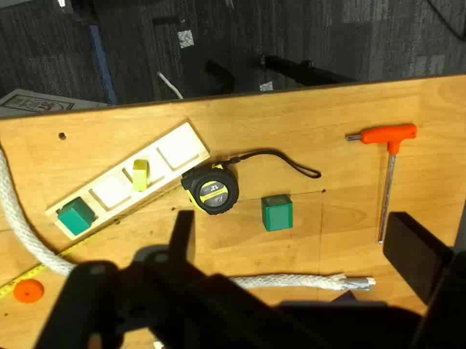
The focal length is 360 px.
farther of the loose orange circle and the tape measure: The loose orange circle.
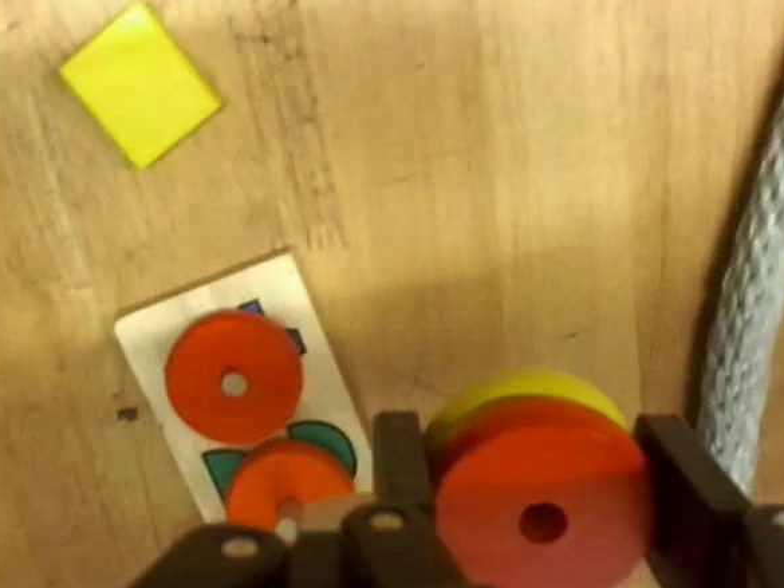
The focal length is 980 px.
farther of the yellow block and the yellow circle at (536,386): The yellow block.
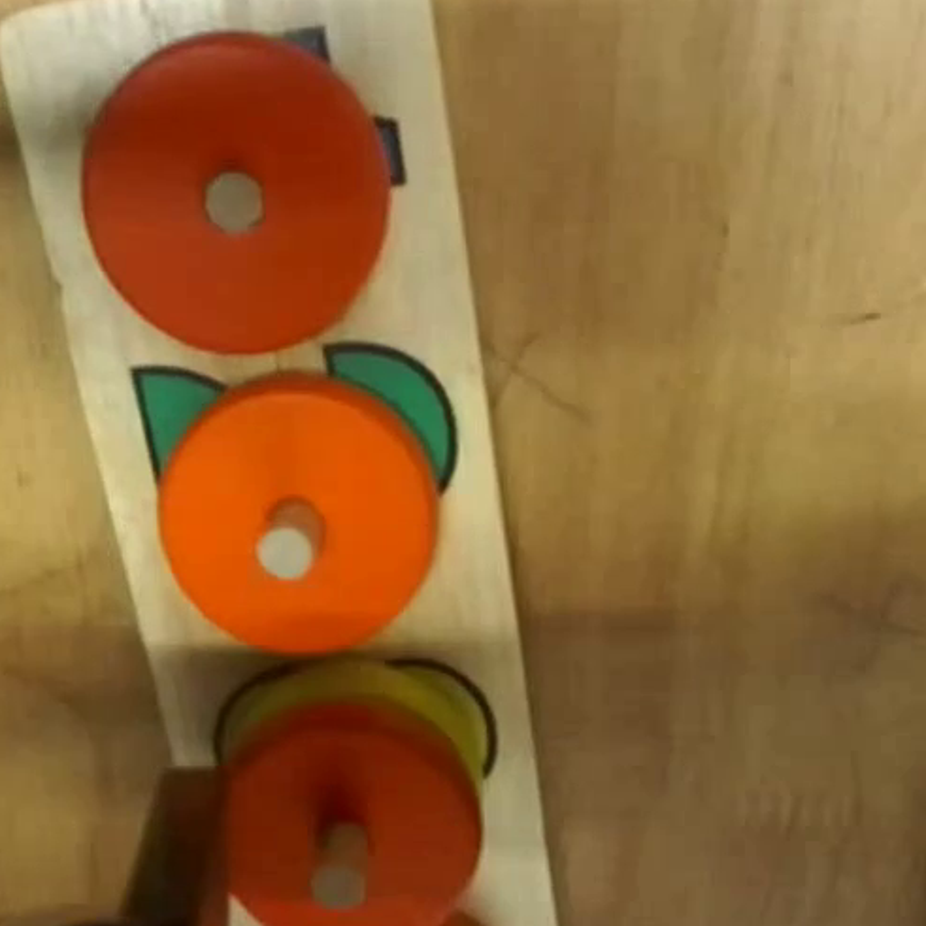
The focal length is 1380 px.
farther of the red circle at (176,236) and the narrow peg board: The narrow peg board.
